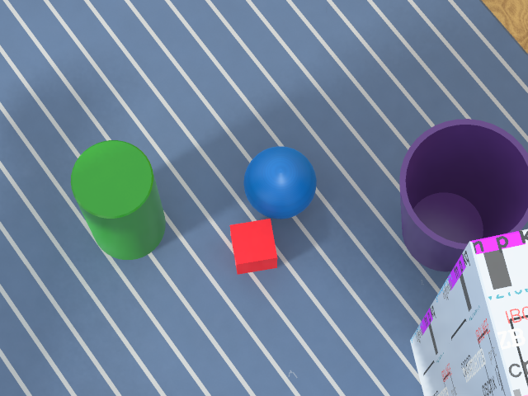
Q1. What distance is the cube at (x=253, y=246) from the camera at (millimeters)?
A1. around 662 mm

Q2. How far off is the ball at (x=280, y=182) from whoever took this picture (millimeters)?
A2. around 655 mm

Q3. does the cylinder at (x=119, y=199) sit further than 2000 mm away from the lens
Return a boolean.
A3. false

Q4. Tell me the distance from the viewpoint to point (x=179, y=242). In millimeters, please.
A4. around 685 mm

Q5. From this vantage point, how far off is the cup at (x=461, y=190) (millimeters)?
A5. around 683 mm

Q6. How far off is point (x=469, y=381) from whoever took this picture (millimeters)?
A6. around 530 mm

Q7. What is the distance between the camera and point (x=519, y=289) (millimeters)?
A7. around 469 mm

